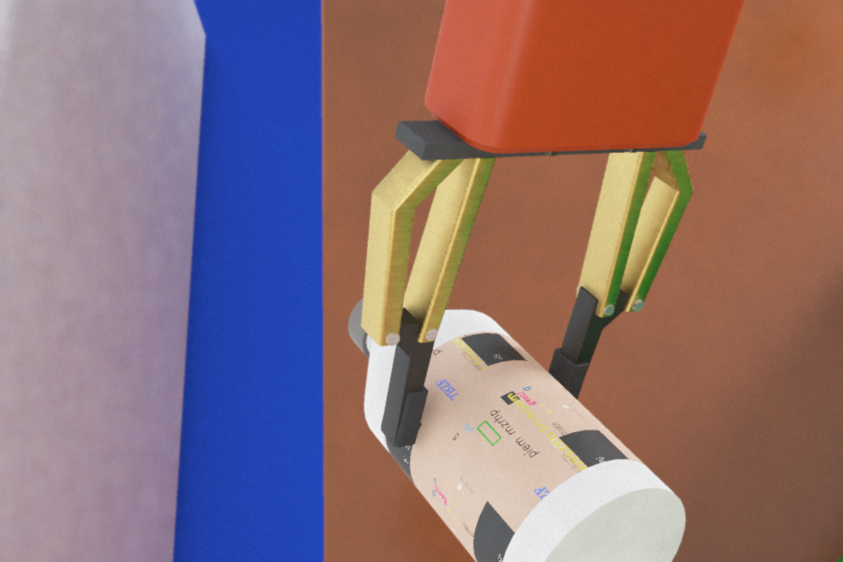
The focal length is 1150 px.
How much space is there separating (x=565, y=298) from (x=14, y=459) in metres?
0.491

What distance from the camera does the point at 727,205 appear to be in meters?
0.645

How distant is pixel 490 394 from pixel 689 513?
0.674 feet

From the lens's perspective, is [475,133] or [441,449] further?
[441,449]

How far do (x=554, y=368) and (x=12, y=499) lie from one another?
0.583 m

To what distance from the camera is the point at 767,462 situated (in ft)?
1.867

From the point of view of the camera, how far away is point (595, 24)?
334 mm

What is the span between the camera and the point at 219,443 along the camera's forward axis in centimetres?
139.4

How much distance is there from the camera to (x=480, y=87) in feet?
1.095

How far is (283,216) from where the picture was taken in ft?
5.095

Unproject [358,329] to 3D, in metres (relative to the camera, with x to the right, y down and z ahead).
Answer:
(-0.026, 0.020, 0.475)

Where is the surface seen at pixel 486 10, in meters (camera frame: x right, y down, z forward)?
(0.018, -0.077, 0.327)

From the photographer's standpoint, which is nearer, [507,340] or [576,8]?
[576,8]

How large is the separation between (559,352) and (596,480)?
85mm

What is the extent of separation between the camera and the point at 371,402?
43.5cm

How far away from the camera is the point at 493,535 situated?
374mm

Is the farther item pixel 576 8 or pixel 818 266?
pixel 818 266
